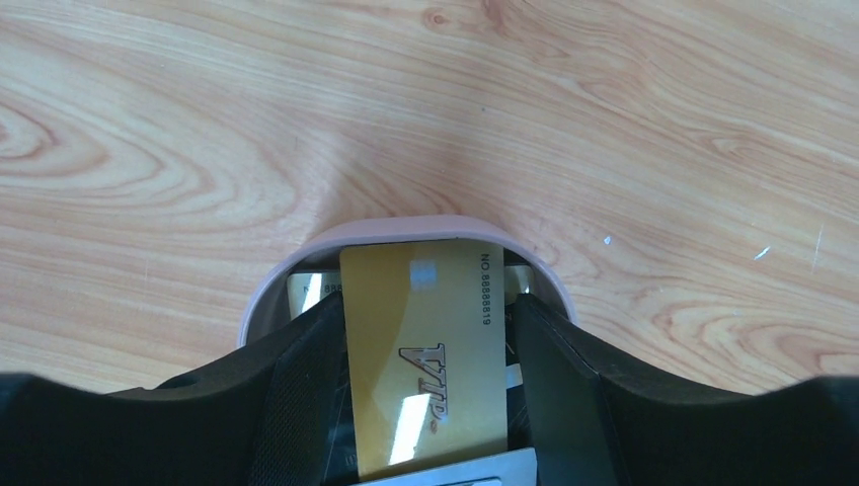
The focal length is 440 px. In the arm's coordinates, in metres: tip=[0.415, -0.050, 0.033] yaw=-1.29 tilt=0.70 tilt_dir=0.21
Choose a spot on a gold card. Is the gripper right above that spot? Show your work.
Gold card: at (423, 354)
Spot straight below the gripper: (435, 301)
Gap right in the picture ≈ -0.004 m
Gap up in the picture ≈ -0.017 m
Picture right, in the arm's axes = (cos(yaw), sin(yaw)) = (cos(-1.29), sin(-1.29)) = (0.277, -0.961)
Picture up, in the arm's axes = (-sin(yaw), cos(yaw)) = (0.961, 0.277)
Move = gap right · picture right + gap up · picture up = -0.004 · (0.277, -0.961) + (-0.017) · (0.961, 0.277) = (-0.017, -0.001) m
Goal = tip + move = (0.415, -0.050) + (-0.017, -0.001) = (0.398, -0.051) m
Length of the move = √((-0.017)² + (-0.001)²) = 0.017 m
Lined up (within 0.02 m)? 0.017 < 0.02, so yes
